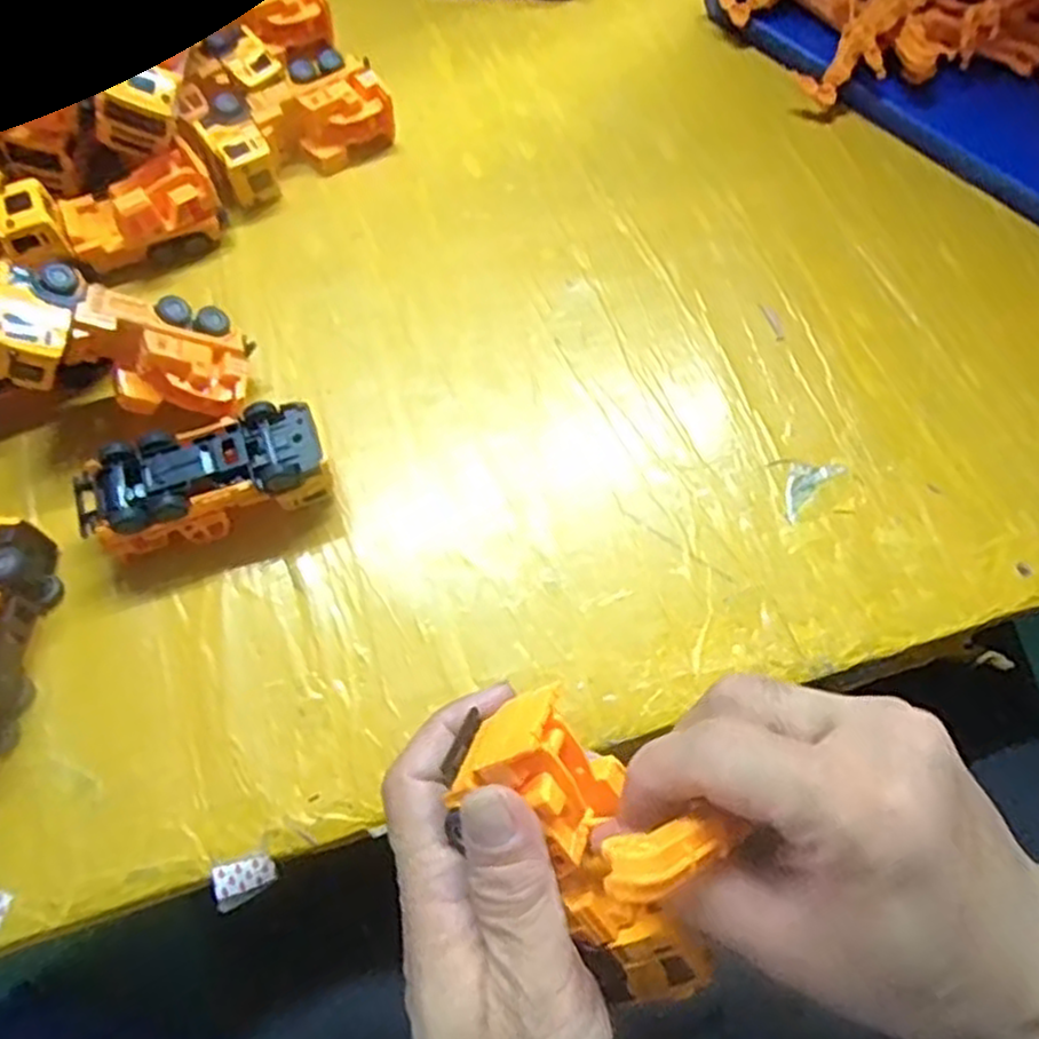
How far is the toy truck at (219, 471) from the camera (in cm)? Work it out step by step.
Edges: (77, 519), (322, 446)
Real span ≈ 11.4 cm
Span in pixels = √((322 - 77)² + (519 - 446)²) = 256 px
Focal length ≈ 810 px
Depth = focal length × real span / span in pixels = 810 × 11.4 / 256 = 36.1 cm
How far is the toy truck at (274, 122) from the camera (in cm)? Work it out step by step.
Edges: (180, 128), (396, 128)
Real span ≈ 12.0 cm
Span in pixels = 396 - 180 = 216 px
Depth = focal length × real span / span in pixels = 810 × 12.0 / 216 = 45.0 cm
